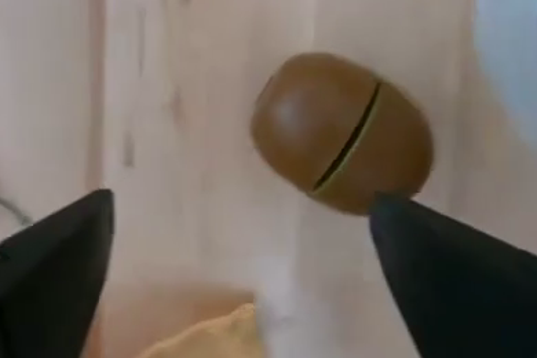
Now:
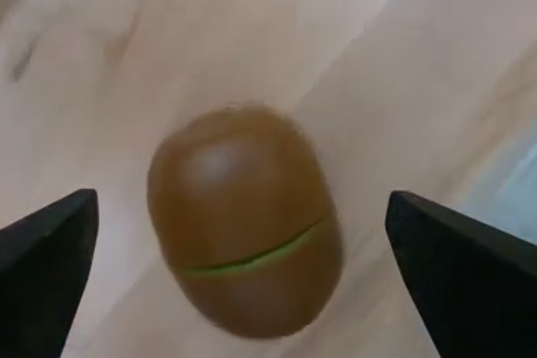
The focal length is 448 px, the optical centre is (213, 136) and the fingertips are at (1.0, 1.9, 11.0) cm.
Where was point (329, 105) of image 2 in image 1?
[336, 28]
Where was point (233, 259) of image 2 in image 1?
[336, 156]
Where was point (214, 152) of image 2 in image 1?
[281, 104]
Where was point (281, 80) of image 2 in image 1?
[291, 37]
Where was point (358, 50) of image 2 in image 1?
out of view
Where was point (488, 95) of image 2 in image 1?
out of view
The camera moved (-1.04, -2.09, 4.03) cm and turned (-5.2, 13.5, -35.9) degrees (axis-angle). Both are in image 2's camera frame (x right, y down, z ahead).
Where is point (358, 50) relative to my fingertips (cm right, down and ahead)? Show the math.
In image 1: out of view, so can't triangulate
Depth: about 14.0 cm
Right of the camera = (x - centre x) * depth / focal length = (358 - 213) * 14.0 / 448 = 4.5 cm
Down from the camera = (y - centre y) * depth / focal length = (50 - 136) * 14.0 / 448 = -2.7 cm
From the fingertips = (right, down, depth) - fingertips = (4.5, -2.7, 14.0) - (1.0, 1.9, 11.0) = (3.5, -4.6, 3.0) cm
Between the fingers? no
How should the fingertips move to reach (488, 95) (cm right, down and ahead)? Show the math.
In image 1: out of view, so can't triangulate
Depth: about 14.5 cm
Right of the camera = (x - centre x) * depth / focal length = (488 - 213) * 14.5 / 448 = 8.9 cm
Down from the camera = (y - centre y) * depth / focal length = (95 - 136) * 14.5 / 448 = -1.3 cm
From the fingertips = (right, down, depth) - fingertips = (8.9, -1.3, 14.5) - (1.0, 1.9, 11.0) = (7.9, -3.2, 3.5) cm
Between the fingers? no
